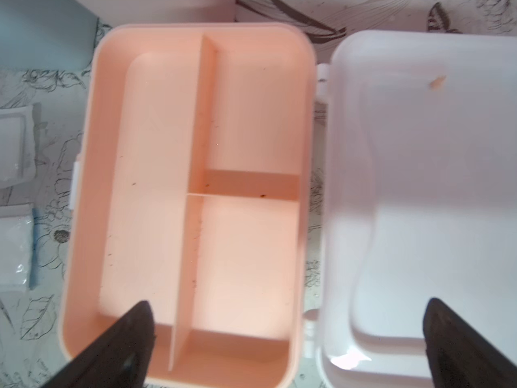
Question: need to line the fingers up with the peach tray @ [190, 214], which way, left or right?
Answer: For the peach tray @ [190, 214], it's left.

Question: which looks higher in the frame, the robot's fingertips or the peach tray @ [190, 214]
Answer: The peach tray @ [190, 214] is higher in the frame.

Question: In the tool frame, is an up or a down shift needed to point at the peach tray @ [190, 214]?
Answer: It's down.

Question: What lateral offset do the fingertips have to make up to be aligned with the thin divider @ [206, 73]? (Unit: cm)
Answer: Should be 5.9cm to the left.

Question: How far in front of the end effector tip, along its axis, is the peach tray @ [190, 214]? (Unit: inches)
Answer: Approx. 3.5in.

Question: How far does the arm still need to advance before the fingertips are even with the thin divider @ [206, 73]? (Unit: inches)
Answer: I'd say 5.4in.

